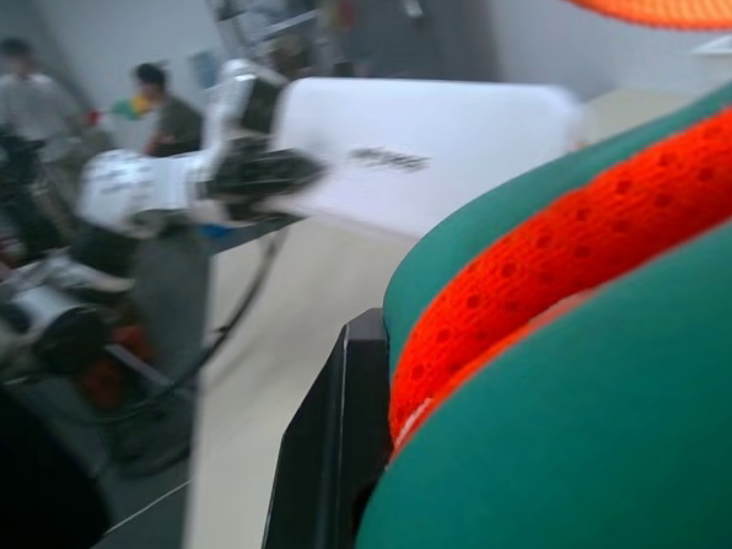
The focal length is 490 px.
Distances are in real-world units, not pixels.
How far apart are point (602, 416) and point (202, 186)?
35.2 cm

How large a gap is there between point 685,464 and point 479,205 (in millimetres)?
47

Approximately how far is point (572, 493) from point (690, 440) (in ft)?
0.037

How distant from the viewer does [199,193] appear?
14.38 inches

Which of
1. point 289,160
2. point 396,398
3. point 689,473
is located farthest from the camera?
point 289,160

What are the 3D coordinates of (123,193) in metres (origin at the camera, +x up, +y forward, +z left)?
(0.064, 0.382, 0.192)

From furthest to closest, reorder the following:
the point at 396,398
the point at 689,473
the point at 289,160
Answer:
the point at 289,160
the point at 396,398
the point at 689,473

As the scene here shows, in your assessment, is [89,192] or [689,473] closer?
[689,473]

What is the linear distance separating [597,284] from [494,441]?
0.088 ft

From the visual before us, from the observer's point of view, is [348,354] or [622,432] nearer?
[622,432]

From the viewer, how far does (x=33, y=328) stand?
390 millimetres

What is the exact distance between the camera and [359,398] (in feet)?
0.217

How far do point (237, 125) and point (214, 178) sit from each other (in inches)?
1.62

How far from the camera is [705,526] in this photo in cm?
3.8

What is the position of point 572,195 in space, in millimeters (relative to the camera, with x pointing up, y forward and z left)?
(10, 64, -27)

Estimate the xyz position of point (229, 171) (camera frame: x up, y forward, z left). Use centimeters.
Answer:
(7.3, 34.2, 9.7)

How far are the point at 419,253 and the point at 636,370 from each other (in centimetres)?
4.4

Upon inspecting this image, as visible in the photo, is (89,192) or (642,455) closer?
(642,455)

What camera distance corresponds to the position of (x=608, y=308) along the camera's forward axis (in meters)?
0.054

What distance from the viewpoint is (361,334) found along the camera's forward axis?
7.4 centimetres

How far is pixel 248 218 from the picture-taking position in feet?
1.203

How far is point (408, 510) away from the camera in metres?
0.055

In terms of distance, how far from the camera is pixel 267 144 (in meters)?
0.342
